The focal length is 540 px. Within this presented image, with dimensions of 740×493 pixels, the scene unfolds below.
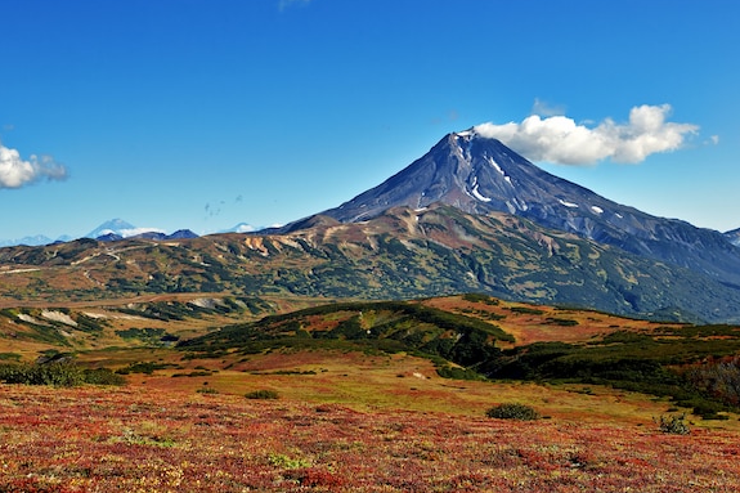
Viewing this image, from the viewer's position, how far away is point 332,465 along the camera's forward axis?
81.4 feet

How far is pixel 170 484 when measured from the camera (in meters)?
19.1

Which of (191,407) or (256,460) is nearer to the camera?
(256,460)

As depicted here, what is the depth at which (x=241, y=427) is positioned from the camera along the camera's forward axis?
35086 millimetres

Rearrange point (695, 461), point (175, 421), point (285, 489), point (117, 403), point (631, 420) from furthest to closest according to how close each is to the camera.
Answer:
1. point (631, 420)
2. point (117, 403)
3. point (175, 421)
4. point (695, 461)
5. point (285, 489)

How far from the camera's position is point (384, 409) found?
55244 mm

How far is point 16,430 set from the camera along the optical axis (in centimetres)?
2778

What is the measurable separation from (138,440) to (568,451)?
2322 cm

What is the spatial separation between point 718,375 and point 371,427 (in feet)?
204

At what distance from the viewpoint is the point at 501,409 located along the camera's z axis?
56001 millimetres

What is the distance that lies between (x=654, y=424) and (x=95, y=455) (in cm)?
5101

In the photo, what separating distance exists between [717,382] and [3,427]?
8246 centimetres

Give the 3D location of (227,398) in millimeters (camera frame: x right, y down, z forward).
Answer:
(-14809, 15796, 57003)

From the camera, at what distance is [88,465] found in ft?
68.7

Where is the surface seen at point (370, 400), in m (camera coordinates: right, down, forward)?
(0.02, 17.99, 63.48)

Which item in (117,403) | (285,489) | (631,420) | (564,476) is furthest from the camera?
(631,420)

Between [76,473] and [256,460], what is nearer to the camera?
[76,473]

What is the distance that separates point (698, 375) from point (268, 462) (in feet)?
249

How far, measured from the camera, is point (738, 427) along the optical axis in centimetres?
5392

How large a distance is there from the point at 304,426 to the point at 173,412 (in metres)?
10.2

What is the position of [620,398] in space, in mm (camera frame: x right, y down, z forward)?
(33500, 20305, 72177)

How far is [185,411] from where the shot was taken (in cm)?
4128

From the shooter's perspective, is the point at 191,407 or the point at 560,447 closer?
the point at 560,447
